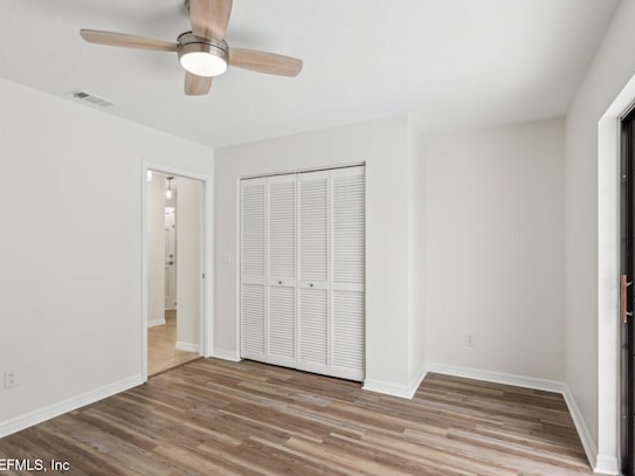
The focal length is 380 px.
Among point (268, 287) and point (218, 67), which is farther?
point (268, 287)

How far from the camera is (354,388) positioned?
338cm

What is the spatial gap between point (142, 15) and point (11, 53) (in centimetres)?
101

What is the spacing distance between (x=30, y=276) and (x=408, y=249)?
9.55 ft

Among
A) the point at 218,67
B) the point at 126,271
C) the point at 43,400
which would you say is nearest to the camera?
the point at 218,67

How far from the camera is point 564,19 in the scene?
187cm

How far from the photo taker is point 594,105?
2247 mm

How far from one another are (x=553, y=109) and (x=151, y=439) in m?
3.92

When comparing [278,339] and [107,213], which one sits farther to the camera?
[278,339]

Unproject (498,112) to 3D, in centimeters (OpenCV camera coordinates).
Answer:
(154, -106, 321)

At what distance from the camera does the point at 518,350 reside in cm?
349

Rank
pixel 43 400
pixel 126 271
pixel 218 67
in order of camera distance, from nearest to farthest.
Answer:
pixel 218 67
pixel 43 400
pixel 126 271

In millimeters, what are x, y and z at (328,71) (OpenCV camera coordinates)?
(69, -1087, 2462)

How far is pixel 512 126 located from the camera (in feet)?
11.5

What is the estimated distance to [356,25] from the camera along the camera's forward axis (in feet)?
6.35

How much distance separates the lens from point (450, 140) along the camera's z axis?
12.4ft

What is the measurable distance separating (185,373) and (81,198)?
191 cm

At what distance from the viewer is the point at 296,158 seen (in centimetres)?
378

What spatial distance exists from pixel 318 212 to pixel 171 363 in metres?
2.30

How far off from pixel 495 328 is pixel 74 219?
3.80 m

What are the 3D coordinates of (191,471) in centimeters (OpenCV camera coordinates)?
(-72, 134, 214)

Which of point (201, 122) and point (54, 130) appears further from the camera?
point (201, 122)

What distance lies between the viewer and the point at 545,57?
227cm
